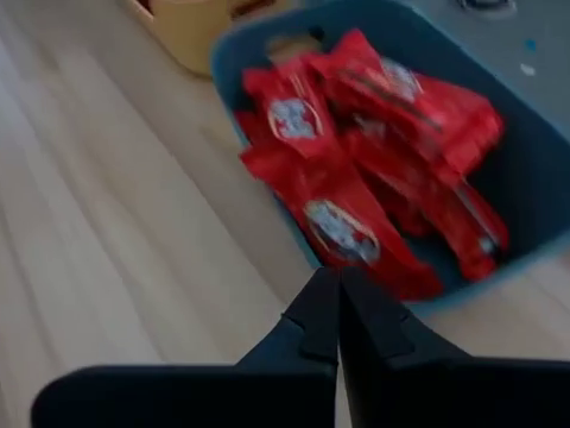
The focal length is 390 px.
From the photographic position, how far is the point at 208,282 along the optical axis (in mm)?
184

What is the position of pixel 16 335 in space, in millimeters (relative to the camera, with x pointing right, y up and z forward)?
(-123, -56, 175)

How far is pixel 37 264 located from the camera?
0.638ft

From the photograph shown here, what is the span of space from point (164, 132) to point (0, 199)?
0.098 meters

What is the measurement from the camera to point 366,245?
151 mm

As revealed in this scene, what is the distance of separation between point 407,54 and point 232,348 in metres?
0.160

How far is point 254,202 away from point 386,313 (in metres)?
0.140

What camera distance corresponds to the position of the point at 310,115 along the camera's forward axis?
16.5cm

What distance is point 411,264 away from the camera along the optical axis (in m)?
0.149

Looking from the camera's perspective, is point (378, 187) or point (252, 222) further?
point (252, 222)

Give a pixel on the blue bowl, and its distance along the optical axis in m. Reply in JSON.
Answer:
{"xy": [553, 178], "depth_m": 0.144}

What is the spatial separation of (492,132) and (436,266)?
0.062m

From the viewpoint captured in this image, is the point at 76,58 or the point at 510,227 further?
the point at 76,58

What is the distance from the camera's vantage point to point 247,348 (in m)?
0.167

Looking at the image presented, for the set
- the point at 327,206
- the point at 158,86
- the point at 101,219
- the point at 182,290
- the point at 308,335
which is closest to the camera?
the point at 308,335

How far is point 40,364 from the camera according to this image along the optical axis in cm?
16.8

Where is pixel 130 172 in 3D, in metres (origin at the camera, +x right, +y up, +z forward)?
(-0.089, 0.024, 0.223)

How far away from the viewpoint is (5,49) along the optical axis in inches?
11.61
